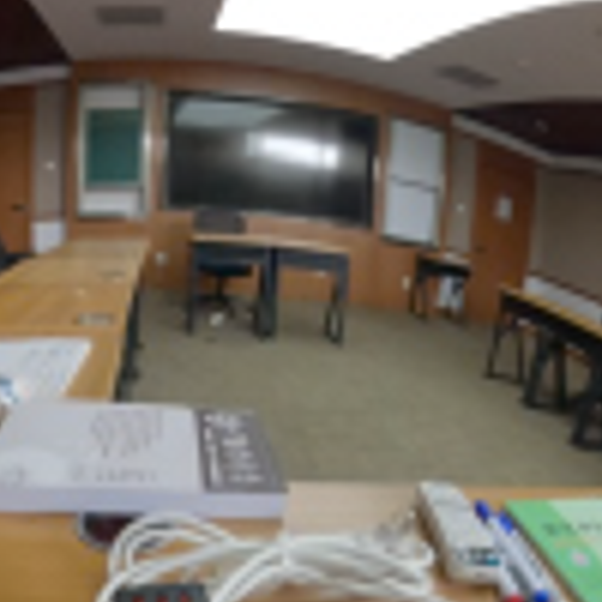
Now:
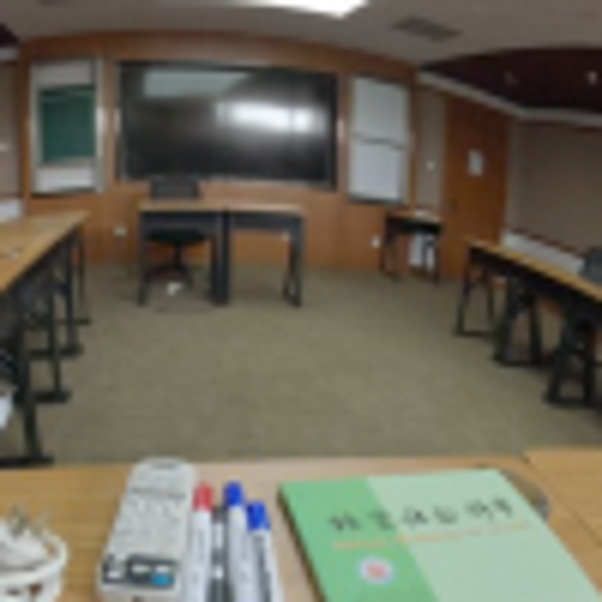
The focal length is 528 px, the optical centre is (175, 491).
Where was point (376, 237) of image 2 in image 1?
[406, 278]
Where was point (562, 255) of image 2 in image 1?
[587, 303]
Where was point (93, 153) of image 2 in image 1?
[138, 178]
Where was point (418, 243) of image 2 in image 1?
[447, 286]
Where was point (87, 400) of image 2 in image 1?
hidden
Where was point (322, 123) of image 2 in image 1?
[359, 162]
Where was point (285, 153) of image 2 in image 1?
[325, 191]
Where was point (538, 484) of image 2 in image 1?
out of view
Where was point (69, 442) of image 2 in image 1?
hidden
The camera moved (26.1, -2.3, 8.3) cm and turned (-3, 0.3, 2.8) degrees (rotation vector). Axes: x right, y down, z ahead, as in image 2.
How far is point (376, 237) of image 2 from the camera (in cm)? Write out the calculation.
In image 1: (406, 278)
Lens distortion: too large to triangulate
Estimated depth ≈ 510.7 cm
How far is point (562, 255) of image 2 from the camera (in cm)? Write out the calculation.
In image 1: (587, 303)
Lens distortion: too large to triangulate
Estimated depth ≈ 427.2 cm
